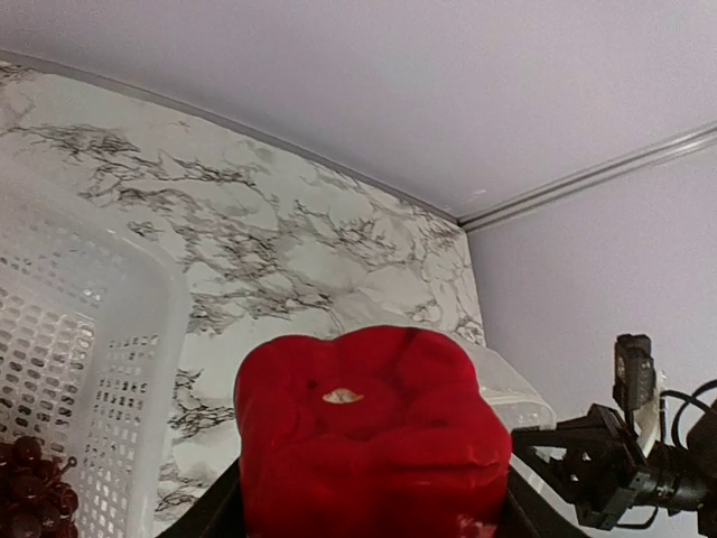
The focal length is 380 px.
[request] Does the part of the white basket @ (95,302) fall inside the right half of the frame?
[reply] no
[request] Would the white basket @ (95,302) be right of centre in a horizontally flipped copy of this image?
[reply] yes
